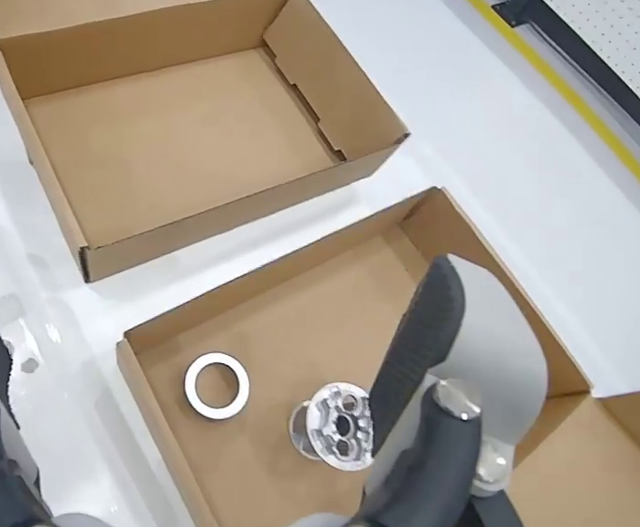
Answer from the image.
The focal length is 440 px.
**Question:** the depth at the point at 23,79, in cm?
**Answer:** 33.8 cm

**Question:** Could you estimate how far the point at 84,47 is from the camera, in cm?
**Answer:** 35.4 cm

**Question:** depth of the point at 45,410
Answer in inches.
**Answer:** 11.0 in

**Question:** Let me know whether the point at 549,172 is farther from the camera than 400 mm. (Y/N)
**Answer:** Y

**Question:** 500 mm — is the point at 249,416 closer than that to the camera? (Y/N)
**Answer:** Y

